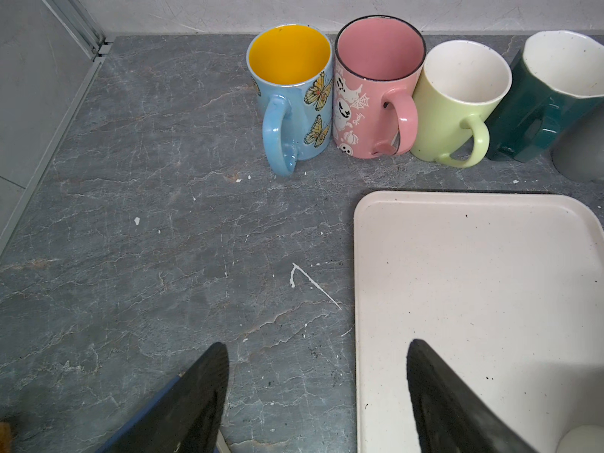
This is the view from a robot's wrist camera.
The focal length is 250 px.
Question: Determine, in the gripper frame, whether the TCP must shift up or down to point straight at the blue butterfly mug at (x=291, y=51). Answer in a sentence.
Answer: The gripper should go up.

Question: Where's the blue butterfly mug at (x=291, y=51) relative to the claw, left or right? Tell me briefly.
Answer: Left, judging by the image.

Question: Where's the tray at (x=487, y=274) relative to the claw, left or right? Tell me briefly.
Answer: Right, judging by the image.

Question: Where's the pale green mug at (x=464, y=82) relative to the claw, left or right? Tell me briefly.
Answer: Right, judging by the image.

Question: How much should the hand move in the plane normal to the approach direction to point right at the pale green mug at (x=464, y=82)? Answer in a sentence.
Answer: Move the gripper 165 mm right and 85 mm up.

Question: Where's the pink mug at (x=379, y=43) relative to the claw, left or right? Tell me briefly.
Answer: Right, judging by the image.

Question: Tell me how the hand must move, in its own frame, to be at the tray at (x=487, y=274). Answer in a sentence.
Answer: The fingertips will meet the tray at (x=487, y=274) after a gripper-frame move of 182 mm right, 86 mm down and 153 mm forward.

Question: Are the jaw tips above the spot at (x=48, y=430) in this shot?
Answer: Yes.

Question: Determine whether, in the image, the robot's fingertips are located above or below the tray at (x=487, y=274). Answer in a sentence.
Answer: The robot's fingertips appear below the tray at (x=487, y=274) in the image.

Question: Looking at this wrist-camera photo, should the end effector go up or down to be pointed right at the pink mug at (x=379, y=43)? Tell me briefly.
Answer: Up from the camera's view.

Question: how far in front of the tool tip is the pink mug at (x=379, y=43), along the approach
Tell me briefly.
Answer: Around 258 mm forward.

